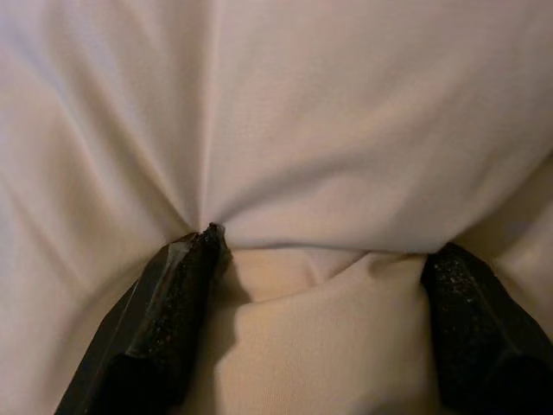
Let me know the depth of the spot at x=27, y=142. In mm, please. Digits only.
86
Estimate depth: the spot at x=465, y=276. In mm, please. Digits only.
76
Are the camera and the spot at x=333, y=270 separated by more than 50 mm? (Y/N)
Y
